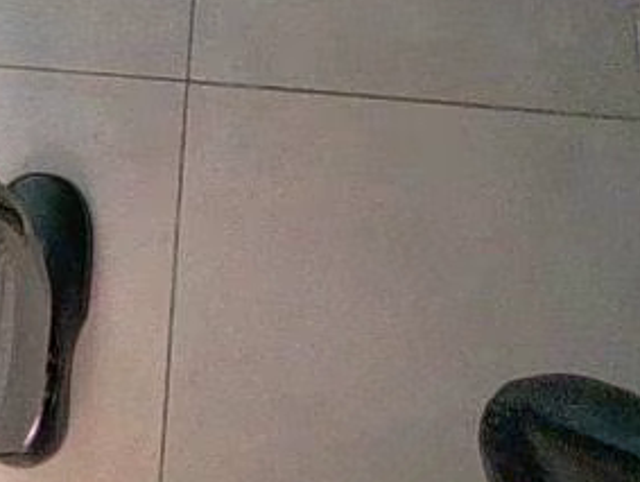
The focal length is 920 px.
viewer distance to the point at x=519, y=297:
0.671 metres.
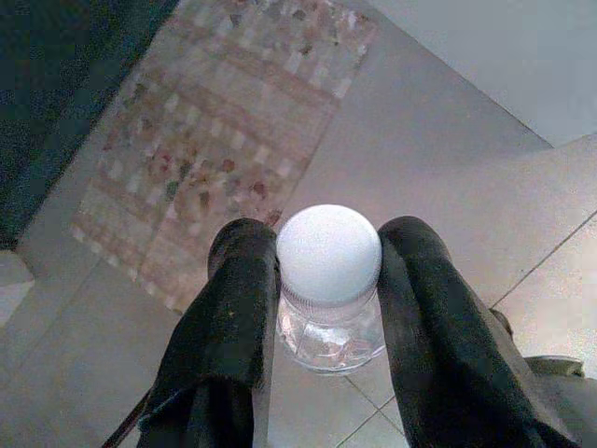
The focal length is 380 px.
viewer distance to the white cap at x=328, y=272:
0.092 metres.
